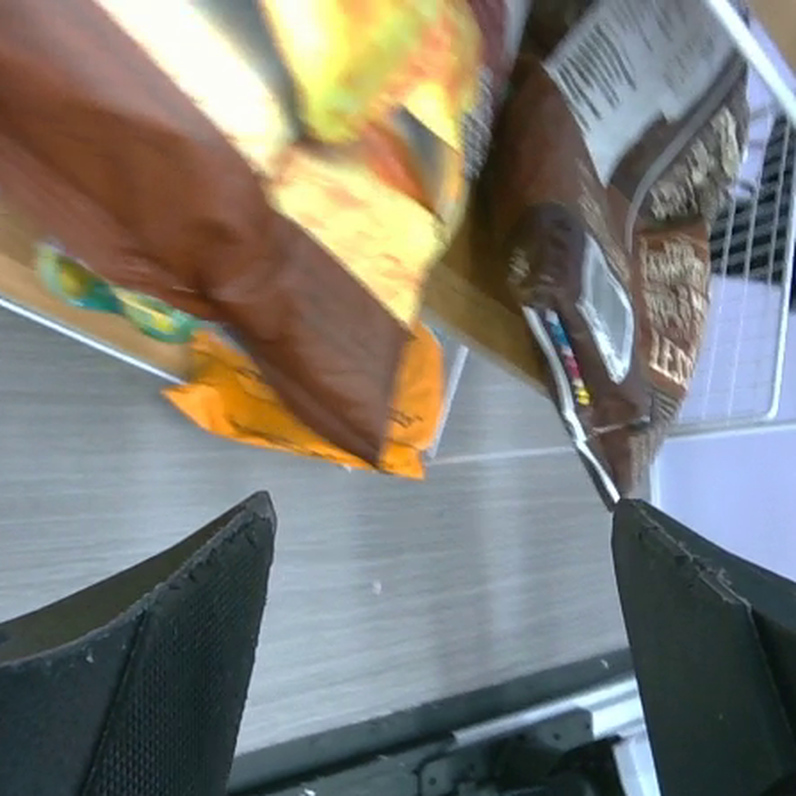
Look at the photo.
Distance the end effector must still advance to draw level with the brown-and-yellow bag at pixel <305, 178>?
7.3 cm.
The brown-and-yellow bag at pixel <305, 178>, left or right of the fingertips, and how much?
3.5 cm to the left.
